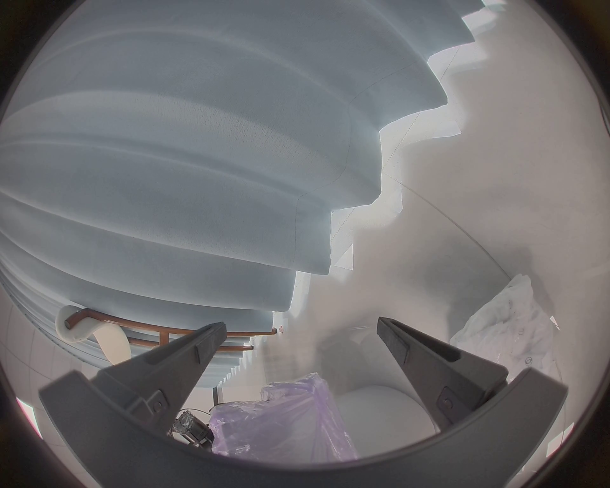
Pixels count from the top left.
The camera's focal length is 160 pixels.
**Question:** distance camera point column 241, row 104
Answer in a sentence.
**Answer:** Along the camera's viewing axis, point column 241, row 104 is 128 millimeters out.

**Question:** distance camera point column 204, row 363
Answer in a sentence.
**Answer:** Along the camera's viewing axis, point column 204, row 363 is 64 millimeters out.

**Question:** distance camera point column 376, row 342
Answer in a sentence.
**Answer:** Along the camera's viewing axis, point column 376, row 342 is 233 millimeters out.

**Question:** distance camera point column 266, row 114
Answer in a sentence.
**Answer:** Along the camera's viewing axis, point column 266, row 114 is 143 millimeters out.

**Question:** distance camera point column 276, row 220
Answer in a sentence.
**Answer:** Along the camera's viewing axis, point column 276, row 220 is 274 millimeters out.

